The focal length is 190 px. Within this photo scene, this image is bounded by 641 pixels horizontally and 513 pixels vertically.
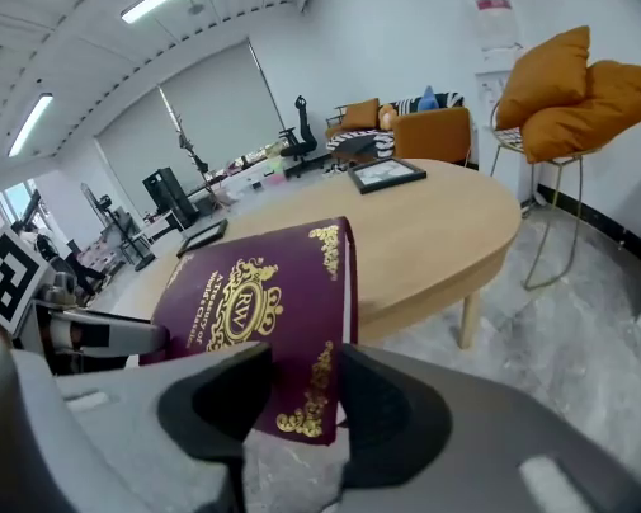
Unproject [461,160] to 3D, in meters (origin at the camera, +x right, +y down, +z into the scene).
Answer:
(1.094, -0.728, 1.227)

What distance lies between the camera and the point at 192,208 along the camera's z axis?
3105mm

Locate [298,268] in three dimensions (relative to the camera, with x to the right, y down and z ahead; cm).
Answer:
(-1.4, 0.8, 12.5)

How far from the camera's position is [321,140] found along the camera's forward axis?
315.9cm

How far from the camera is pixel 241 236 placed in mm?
437

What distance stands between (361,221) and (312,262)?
0.705 feet

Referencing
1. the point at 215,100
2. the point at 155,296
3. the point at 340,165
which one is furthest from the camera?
the point at 215,100

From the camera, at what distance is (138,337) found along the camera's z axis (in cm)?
12.0

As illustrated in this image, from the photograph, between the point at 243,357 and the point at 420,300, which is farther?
the point at 420,300

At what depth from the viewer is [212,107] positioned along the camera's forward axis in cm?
255.6

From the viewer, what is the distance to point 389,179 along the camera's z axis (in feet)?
1.30

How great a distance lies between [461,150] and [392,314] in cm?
163.6

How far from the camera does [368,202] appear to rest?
0.37 meters

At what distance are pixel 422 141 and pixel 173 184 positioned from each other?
11.514 feet

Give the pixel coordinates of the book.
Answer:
(257,300)

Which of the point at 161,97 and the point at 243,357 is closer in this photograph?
the point at 243,357

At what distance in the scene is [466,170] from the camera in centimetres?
35.6

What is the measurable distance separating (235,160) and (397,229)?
3.77 meters
